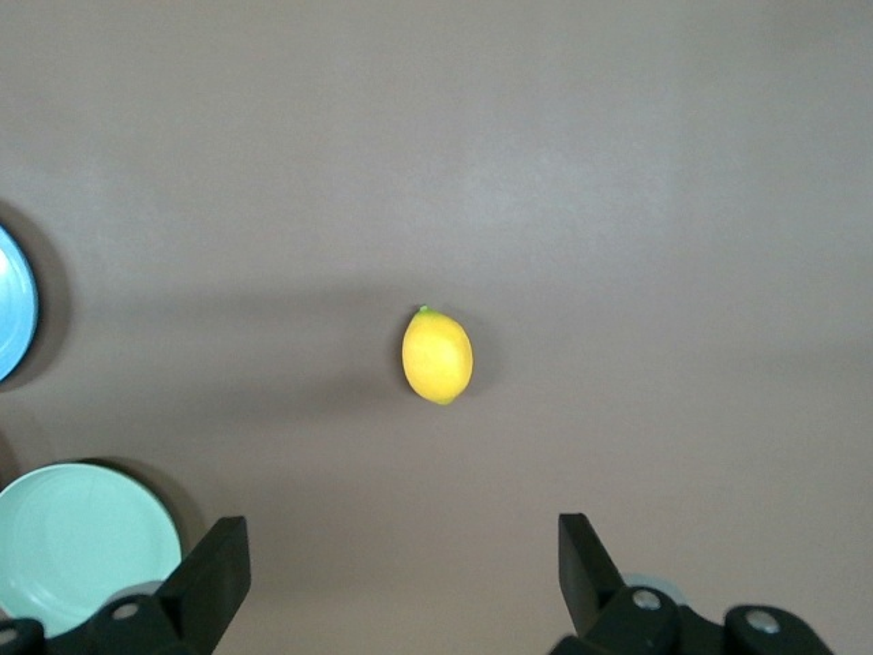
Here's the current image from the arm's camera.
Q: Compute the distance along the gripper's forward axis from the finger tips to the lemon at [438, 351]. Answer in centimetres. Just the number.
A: 30.5
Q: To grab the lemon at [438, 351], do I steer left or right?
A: right
